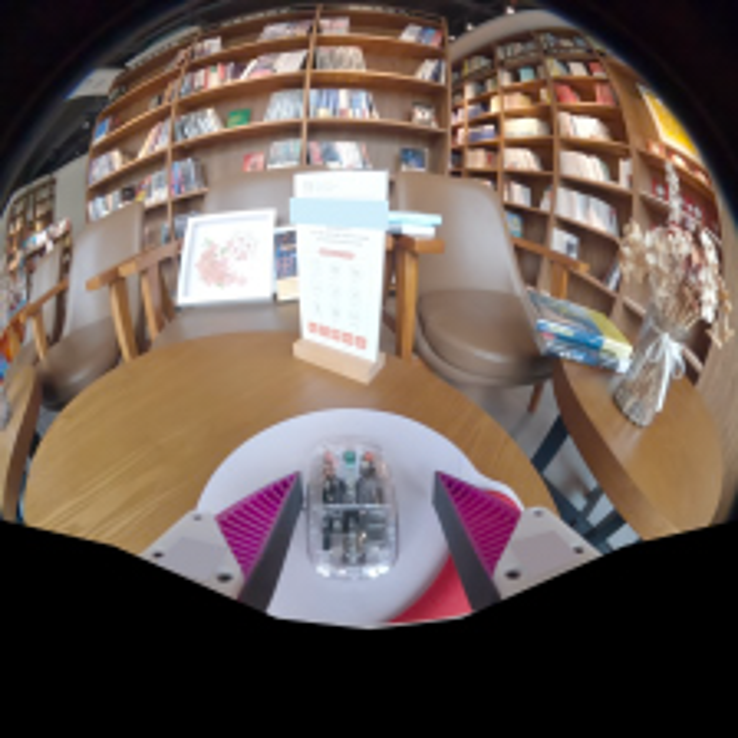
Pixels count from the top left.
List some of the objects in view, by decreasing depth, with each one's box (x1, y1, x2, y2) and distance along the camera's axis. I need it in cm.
- book: [504, 211, 524, 237]; 246.0 cm
- book: [399, 148, 428, 171]; 151.2 cm
- book: [244, 152, 267, 171]; 142.1 cm
- brown leather chair: [395, 171, 554, 385]; 76.3 cm
- book: [273, 227, 300, 300]; 76.2 cm
- white framed picture: [178, 208, 277, 306]; 73.1 cm
- book: [530, 290, 633, 359]; 41.4 cm
- book: [537, 333, 629, 372]; 39.1 cm
- white sign with wooden base: [290, 171, 389, 382]; 25.1 cm
- white round plate: [198, 409, 524, 626]; 24.1 cm
- red object: [389, 491, 517, 623]; 12.5 cm

